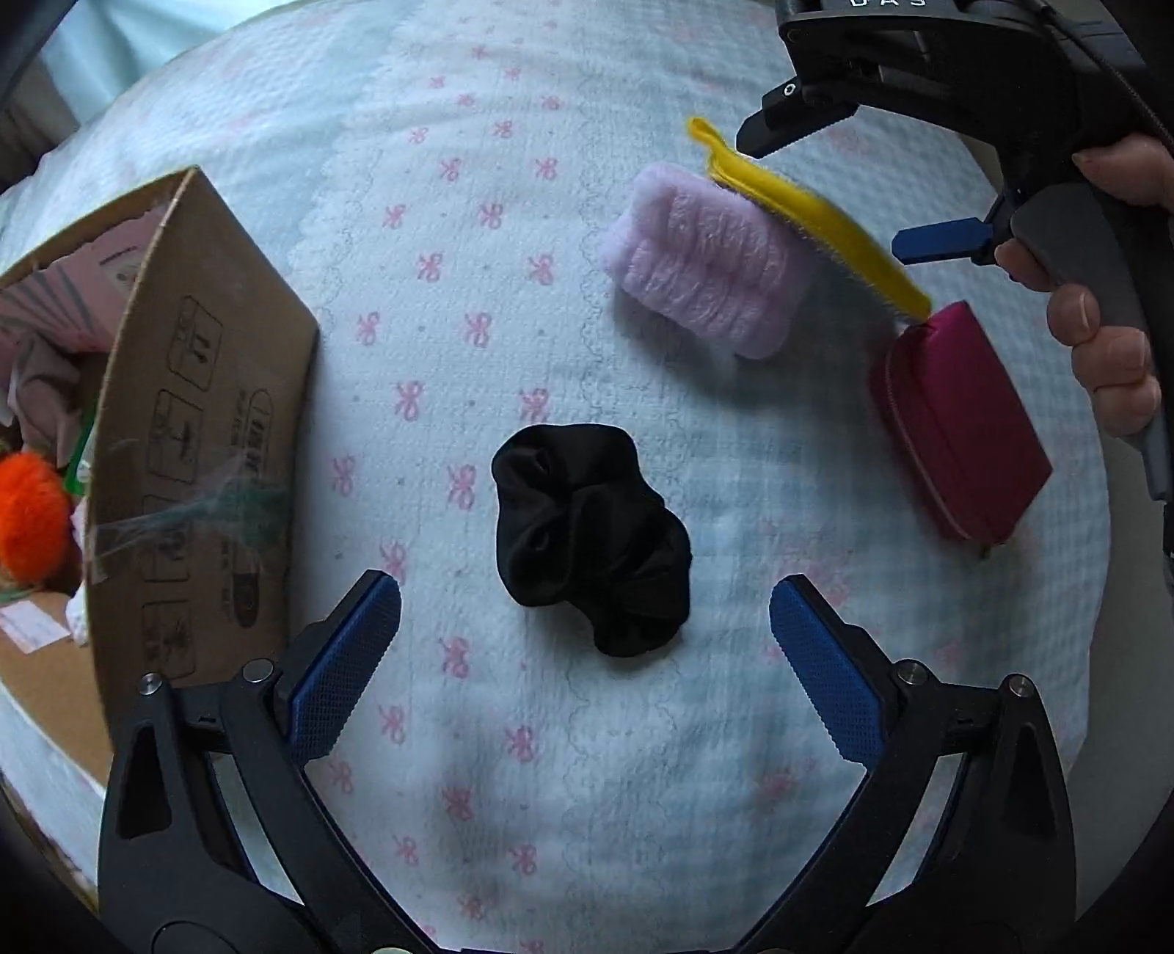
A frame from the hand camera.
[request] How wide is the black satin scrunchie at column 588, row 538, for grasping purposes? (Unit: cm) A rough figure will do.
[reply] 5
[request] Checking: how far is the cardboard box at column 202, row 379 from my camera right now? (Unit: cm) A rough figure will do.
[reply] 9
